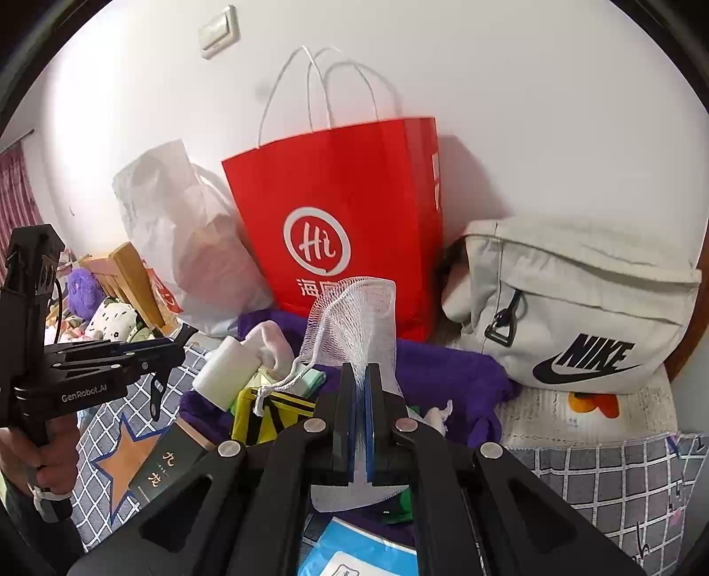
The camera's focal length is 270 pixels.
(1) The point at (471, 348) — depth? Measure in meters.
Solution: approx. 0.295 m
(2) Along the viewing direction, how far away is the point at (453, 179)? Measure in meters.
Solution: approx. 0.307 m
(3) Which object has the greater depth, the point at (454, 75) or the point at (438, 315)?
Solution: the point at (438, 315)
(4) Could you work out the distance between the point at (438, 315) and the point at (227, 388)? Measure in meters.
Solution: approx. 0.283 m
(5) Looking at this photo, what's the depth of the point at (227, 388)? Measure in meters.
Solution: approx. 0.286 m
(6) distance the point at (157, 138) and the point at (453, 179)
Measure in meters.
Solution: approx. 0.647 m
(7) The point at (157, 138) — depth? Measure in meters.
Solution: approx. 0.419 m
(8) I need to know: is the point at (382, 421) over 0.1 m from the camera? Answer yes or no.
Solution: no
